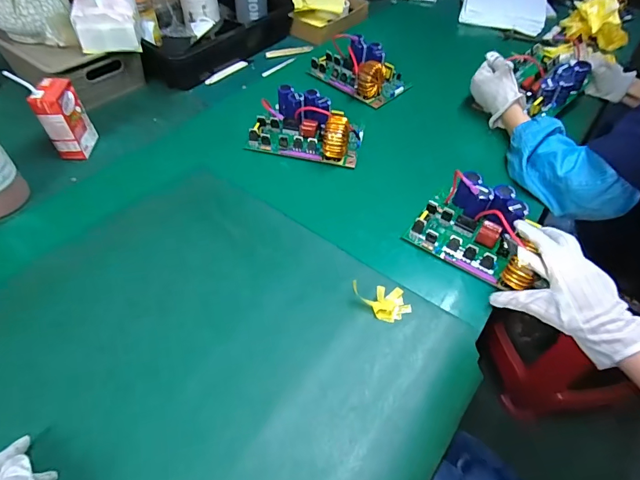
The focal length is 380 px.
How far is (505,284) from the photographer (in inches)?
19.38

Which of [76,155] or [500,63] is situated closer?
[76,155]

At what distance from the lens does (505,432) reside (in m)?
1.04

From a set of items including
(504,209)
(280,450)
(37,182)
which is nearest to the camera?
(280,450)

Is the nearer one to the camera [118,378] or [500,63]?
[118,378]

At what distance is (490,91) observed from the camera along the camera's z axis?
0.69 m

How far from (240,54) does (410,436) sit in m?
0.83

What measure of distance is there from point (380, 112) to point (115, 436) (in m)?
0.66

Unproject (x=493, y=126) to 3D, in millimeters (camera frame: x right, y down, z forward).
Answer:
(325, -214, 714)

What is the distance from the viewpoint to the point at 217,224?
1.815ft

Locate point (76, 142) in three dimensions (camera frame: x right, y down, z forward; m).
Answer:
(-0.384, -0.153, 0.597)

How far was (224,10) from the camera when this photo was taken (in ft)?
3.08

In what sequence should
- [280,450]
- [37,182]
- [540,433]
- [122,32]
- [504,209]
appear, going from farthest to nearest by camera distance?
[540,433]
[122,32]
[37,182]
[504,209]
[280,450]

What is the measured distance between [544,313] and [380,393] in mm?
208

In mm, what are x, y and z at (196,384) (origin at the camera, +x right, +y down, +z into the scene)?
(-136, 159, 420)

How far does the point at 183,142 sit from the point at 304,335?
0.42 metres

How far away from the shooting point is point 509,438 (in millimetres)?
1037

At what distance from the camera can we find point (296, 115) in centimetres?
67.0

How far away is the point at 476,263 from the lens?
0.52 m

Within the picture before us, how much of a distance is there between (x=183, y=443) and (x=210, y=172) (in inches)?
15.67

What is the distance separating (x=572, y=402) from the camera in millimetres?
924

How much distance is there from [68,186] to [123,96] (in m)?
0.25
